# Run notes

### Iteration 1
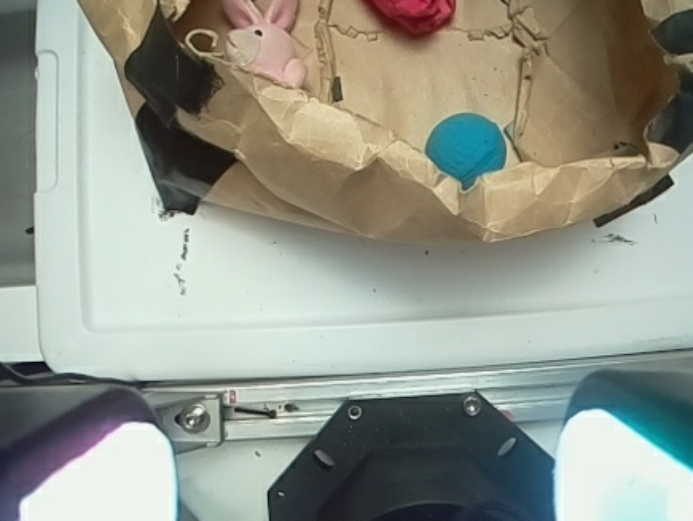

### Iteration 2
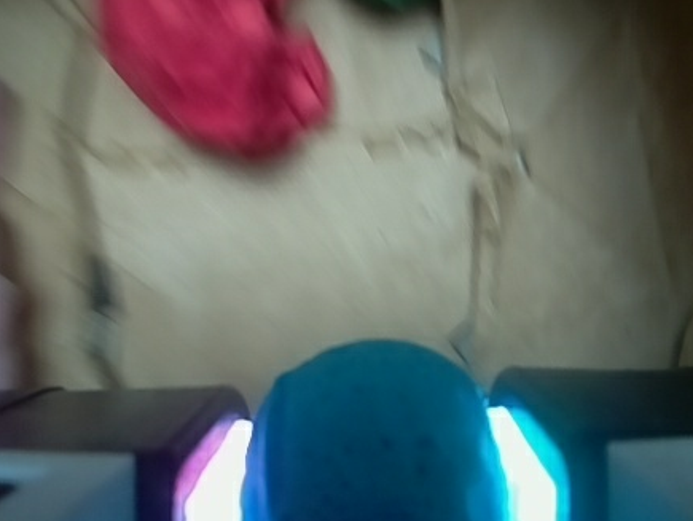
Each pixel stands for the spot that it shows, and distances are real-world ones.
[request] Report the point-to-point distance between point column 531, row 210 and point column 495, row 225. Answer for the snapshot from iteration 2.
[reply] Around 1.1 centimeters, point to point.
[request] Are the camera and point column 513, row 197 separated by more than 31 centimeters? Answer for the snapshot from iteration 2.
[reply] No
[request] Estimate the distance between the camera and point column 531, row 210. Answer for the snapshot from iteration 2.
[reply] Looks like 14.8 centimeters.
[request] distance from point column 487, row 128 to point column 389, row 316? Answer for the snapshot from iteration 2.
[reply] Estimated: 6.0 centimeters.
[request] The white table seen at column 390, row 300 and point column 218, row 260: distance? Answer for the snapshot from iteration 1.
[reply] That's roughly 9.9 centimeters.
